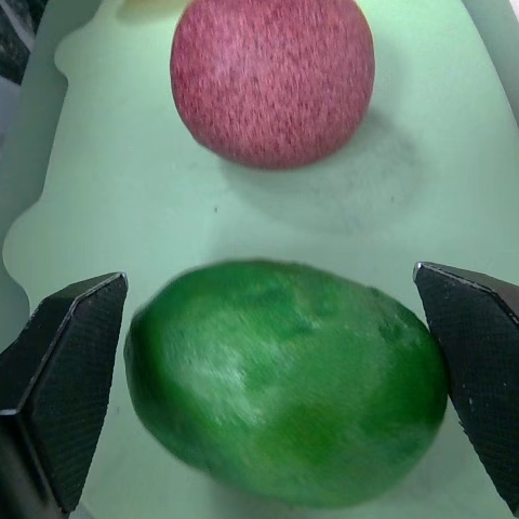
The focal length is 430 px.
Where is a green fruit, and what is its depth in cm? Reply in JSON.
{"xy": [284, 377], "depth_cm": 7.1}
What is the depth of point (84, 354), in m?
0.08
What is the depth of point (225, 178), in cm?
16.3
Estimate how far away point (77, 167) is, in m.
0.18
